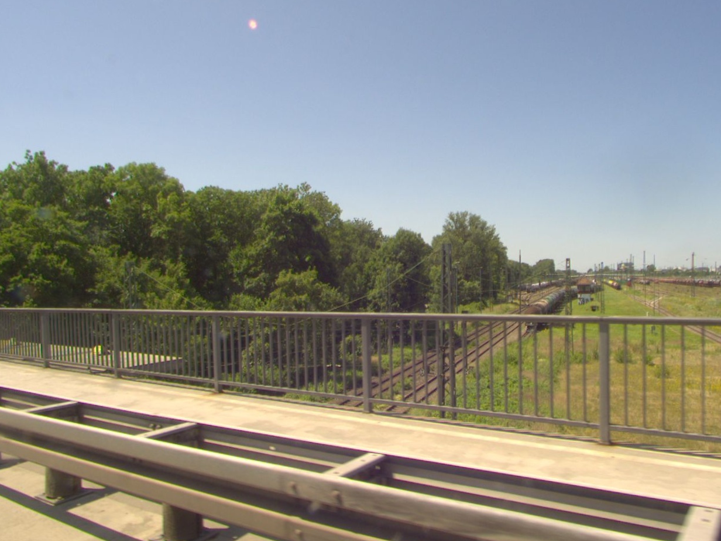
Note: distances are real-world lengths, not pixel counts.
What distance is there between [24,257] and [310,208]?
36.9 m

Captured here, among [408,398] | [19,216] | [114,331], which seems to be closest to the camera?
[114,331]

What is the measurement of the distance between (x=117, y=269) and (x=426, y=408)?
31.4 metres

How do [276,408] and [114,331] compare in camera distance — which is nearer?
[114,331]

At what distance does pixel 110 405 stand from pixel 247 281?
64.9 meters

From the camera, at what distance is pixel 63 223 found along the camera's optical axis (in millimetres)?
53976

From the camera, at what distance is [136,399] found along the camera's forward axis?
7.06 metres

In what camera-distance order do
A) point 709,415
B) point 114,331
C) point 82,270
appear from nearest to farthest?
1. point 114,331
2. point 709,415
3. point 82,270

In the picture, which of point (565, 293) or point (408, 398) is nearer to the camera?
point (408, 398)

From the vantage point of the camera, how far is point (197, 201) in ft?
249

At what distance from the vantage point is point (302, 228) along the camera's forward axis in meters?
74.1

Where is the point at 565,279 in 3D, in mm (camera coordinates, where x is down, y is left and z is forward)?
(956, -23131, 63168)

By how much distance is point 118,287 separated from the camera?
2079 inches

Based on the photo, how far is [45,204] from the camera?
6551cm

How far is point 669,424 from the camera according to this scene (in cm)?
3480

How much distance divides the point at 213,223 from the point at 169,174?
7.93 m

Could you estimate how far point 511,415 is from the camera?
3409 centimetres

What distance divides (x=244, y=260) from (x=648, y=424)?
50773 millimetres

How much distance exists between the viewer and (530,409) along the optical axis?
121 feet

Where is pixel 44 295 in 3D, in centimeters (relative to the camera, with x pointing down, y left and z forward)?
(194, 2479, 4708)

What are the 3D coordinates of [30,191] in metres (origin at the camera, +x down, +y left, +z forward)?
(-7.79, 34.33, 63.07)

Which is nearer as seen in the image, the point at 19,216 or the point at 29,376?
the point at 29,376

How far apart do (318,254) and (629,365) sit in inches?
1536
